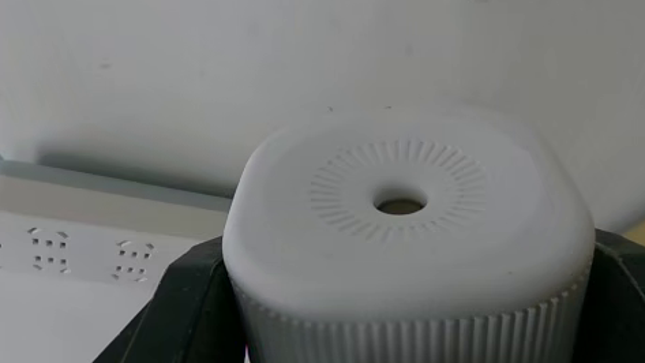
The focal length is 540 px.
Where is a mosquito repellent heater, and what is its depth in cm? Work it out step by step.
Pixel: (407, 249)
Edge pixels: (237, 296), (583, 289)
Size in pixels = √((583 − 237)² + (296 − 289)²) = 346 px
Actual size ≈ 4.8 cm
Distance = focal length × actual size / size in pixels = 540 × 4.8 / 346 = 7.5 cm
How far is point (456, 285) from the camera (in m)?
0.067
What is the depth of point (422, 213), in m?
0.080
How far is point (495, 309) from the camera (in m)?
0.067
